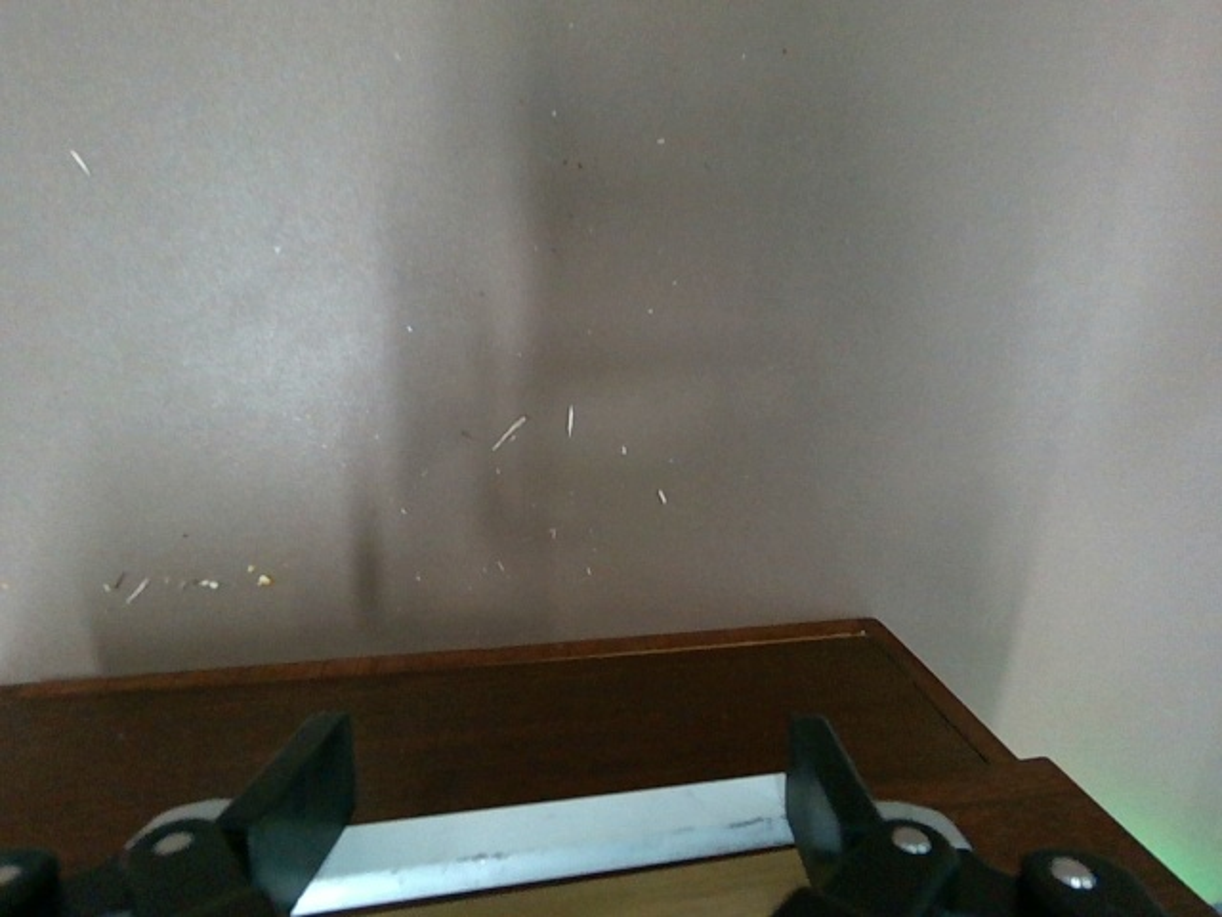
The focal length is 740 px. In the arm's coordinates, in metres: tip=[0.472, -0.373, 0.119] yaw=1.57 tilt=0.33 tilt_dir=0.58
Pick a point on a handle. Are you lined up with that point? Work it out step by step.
Handle: pixel (554, 841)
Spot straight below the gripper: (526, 513)
Error right in the image ≈ -0.005 m (as if seen from straight overhead; perspective puts the point's pixel right of the landing spot)
Error up in the image ≈ -0.028 m
Image right, in the arm's axes = (cos(yaw), sin(yaw)) = (cos(1.57), sin(1.57)) = (0.001, 1.000)
Image up, in the arm's axes = (-sin(yaw), cos(yaw)) = (-1.000, 0.001)
Move = error right * image right + error up * image up = -0.005 * (0.001, 1.000) + (-0.028) * (-1.000, 0.001) = (0.028, -0.005) m
Target = tip + move = (0.472, -0.373) + (0.028, -0.005) = (0.500, -0.378) m
Distance to move = sqrt(0.028^2 + (-0.005)^2) = 0.028 m
Lined up (within 0.02 m)? 0.028 >= 0.02, so no
